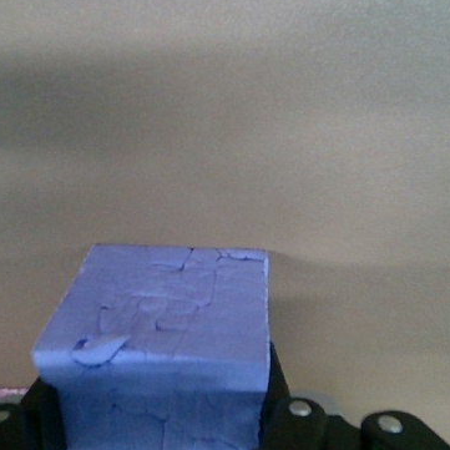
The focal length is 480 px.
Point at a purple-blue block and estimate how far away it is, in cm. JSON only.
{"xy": [152, 350], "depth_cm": 12.3}
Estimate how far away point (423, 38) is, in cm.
13.5
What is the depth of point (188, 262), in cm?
16.0
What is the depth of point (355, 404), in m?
0.186
